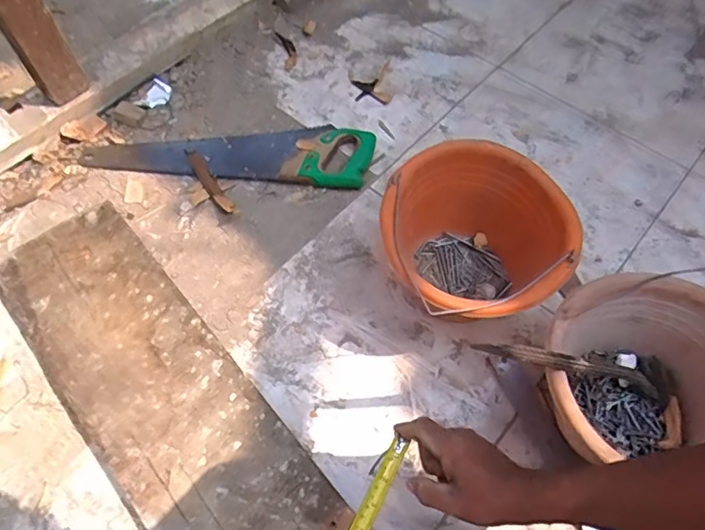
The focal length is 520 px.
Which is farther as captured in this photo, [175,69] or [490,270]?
[175,69]

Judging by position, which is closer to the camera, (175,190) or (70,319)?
(70,319)

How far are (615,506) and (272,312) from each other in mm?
501

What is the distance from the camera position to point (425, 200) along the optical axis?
801 mm

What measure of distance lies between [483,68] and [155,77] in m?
0.633

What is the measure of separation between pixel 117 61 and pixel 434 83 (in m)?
0.592

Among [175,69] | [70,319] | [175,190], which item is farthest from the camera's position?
[175,69]

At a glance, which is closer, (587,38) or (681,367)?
(681,367)

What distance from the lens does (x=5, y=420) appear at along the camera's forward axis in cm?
69.4

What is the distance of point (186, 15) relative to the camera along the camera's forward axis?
102.9cm

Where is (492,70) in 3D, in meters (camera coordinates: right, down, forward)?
(0.273, -0.379, 1.024)

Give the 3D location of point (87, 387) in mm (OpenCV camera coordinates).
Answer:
(-355, 164, 701)

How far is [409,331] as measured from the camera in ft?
2.491

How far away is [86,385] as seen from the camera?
70.2cm

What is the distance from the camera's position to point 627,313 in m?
0.661

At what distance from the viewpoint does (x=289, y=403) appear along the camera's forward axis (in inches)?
27.85

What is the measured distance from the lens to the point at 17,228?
2.759ft

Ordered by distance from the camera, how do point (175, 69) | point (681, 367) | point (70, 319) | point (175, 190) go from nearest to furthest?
1. point (681, 367)
2. point (70, 319)
3. point (175, 190)
4. point (175, 69)

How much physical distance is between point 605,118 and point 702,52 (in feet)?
0.931

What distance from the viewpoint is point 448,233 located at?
830 mm

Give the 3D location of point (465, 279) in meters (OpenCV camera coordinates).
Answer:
(0.172, 0.022, 0.799)

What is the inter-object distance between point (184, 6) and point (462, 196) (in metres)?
0.699

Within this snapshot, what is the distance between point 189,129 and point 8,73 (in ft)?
1.325
